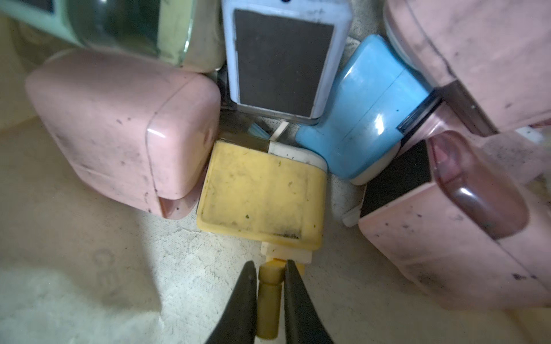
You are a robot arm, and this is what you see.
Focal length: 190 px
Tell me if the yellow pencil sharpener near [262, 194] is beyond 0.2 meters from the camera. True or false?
false
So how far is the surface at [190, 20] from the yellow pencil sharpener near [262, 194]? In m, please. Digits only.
0.076
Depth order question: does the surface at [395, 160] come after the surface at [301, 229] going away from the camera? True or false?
true
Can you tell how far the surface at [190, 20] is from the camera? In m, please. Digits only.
0.072
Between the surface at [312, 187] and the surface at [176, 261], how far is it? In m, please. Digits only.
0.099
